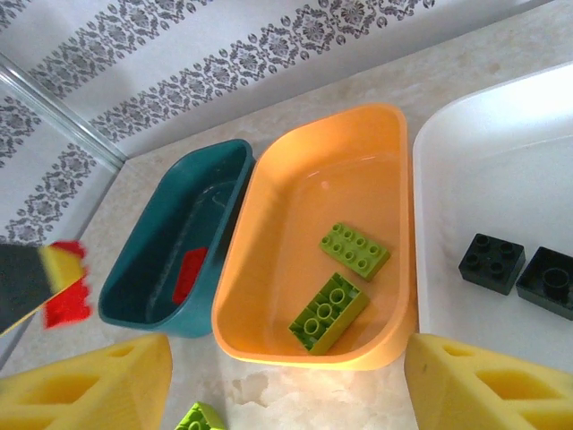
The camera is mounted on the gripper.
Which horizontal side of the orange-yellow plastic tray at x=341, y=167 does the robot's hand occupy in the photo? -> left
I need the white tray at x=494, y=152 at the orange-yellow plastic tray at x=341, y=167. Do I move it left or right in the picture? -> left
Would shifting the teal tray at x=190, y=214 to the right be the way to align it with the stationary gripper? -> yes
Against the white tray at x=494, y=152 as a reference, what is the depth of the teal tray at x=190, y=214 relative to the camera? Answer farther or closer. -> farther
